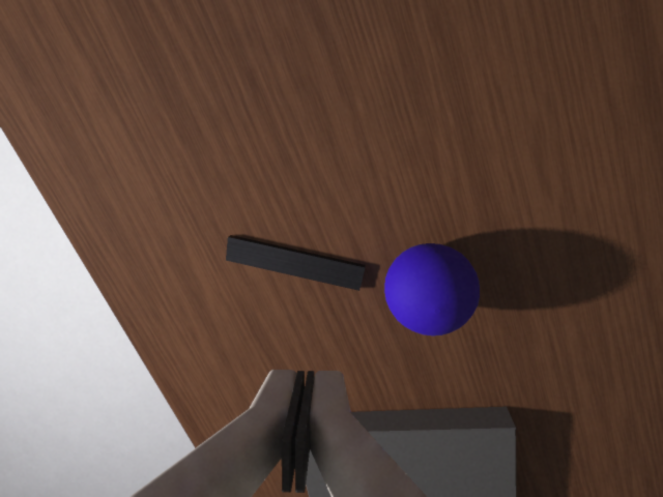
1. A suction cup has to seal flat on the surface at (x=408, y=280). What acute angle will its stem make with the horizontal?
~42°
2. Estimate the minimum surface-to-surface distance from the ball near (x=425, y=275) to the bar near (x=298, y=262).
~2 cm
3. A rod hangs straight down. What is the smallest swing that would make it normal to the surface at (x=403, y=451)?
~0°
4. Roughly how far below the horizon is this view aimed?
~70°
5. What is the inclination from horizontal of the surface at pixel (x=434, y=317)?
~10°
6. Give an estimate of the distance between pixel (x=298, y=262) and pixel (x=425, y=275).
~9 cm
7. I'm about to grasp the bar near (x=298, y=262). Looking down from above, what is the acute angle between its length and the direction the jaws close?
~10°
